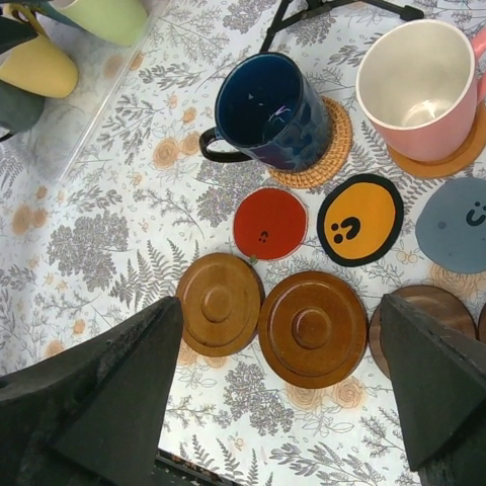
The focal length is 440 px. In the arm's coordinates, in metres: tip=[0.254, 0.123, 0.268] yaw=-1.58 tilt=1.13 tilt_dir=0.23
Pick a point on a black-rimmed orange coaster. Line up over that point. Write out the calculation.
Black-rimmed orange coaster: pixel (359, 215)
Going straight down, the gripper lands at: (419, 321)
Gap right in the image ≈ -0.049 m
Gap up in the image ≈ 0.101 m
Image right, in the arm's axes = (cos(yaw), sin(yaw)) = (cos(-1.58), sin(-1.58)) = (-0.009, -1.000)
Image up, in the arm's axes = (-sin(yaw), cos(yaw)) = (1.000, -0.009)
Move = gap right × image right + gap up × image up = -0.049 × (-0.009, -1.000) + 0.101 × (1.000, -0.009) = (0.101, 0.048) m
Goal = tip + move = (0.254, 0.123) + (0.101, 0.048) = (0.355, 0.171) m
Length of the move = √(0.101² + 0.048²) = 0.112 m
Lined up before the move (within 0.02 m)? 0.112 ≥ 0.02, so no
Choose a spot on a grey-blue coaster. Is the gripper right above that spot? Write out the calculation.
Grey-blue coaster: pixel (473, 223)
Going straight down, the gripper lands at: (419, 321)
Gap right in the image ≈ 0.049 m
Gap up in the image ≈ 0.081 m
Image right, in the arm's axes = (cos(yaw), sin(yaw)) = (cos(-1.58), sin(-1.58)) = (-0.009, -1.000)
Image up, in the arm's axes = (-sin(yaw), cos(yaw)) = (1.000, -0.009)
Move = gap right × image right + gap up × image up = 0.049 × (-0.009, -1.000) + 0.081 × (1.000, -0.009) = (0.081, -0.050) m
Goal = tip + move = (0.254, 0.123) + (0.081, -0.050) = (0.335, 0.073) m
Length of the move = √(0.081² + (-0.050)²) = 0.095 m
Lined up (within 0.02 m)? 0.095 ≥ 0.02, so no
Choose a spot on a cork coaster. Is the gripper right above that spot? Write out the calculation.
Cork coaster: pixel (312, 177)
Going straight down, the gripper lands at: (419, 321)
Gap right in the image ≈ -0.095 m
Gap up in the image ≈ 0.145 m
Image right, in the arm's axes = (cos(yaw), sin(yaw)) = (cos(-1.58), sin(-1.58)) = (-0.009, -1.000)
Image up, in the arm's axes = (-sin(yaw), cos(yaw)) = (1.000, -0.009)
Move = gap right × image right + gap up × image up = -0.095 × (-0.009, -1.000) + 0.145 × (1.000, -0.009) = (0.146, 0.094) m
Goal = tip + move = (0.254, 0.123) + (0.146, 0.094) = (0.400, 0.217) m
Length of the move = √(0.146² + 0.094²) = 0.174 m
Lined up (within 0.02 m)? 0.174 ≥ 0.02, so no
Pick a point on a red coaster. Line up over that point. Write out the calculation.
Red coaster: pixel (270, 218)
Going straight down, the gripper lands at: (419, 321)
Gap right in the image ≈ -0.144 m
Gap up in the image ≈ 0.109 m
Image right, in the arm's axes = (cos(yaw), sin(yaw)) = (cos(-1.58), sin(-1.58)) = (-0.009, -1.000)
Image up, in the arm's axes = (-sin(yaw), cos(yaw)) = (1.000, -0.009)
Move = gap right × image right + gap up × image up = -0.144 × (-0.009, -1.000) + 0.109 × (1.000, -0.009) = (0.110, 0.143) m
Goal = tip + move = (0.254, 0.123) + (0.110, 0.143) = (0.364, 0.266) m
Length of the move = √(0.110² + 0.143²) = 0.180 m
Lined up before the move (within 0.02 m)? 0.180 ≥ 0.02, so no
